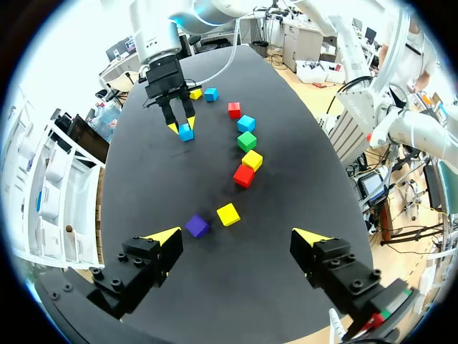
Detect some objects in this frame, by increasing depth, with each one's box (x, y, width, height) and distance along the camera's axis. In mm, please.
purple cube: [185, 215, 25, 23]; 254 mm
yellow cube: [217, 203, 23, 23]; 258 mm
red cube: [233, 165, 22, 23]; 282 mm
yellow cube: [242, 150, 21, 22]; 292 mm
green cube: [238, 131, 19, 22]; 312 mm
red cube: [228, 102, 13, 17]; 354 mm
yellow cube: [190, 88, 13, 12]; 415 mm

